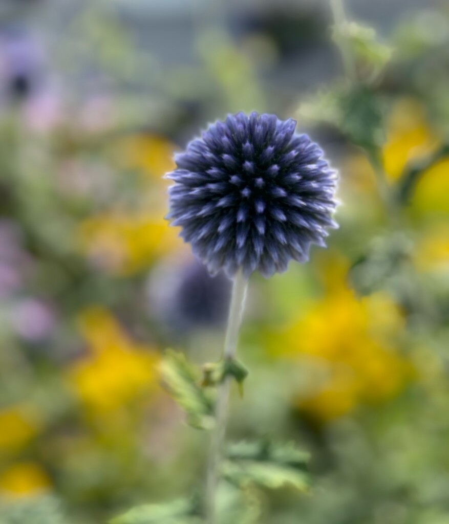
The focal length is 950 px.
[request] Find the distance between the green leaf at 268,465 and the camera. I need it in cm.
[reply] 26.7
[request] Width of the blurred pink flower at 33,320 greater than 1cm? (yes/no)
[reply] yes
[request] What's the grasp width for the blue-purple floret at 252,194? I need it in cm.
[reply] 4.4
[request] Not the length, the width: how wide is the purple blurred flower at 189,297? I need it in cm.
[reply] 3.7
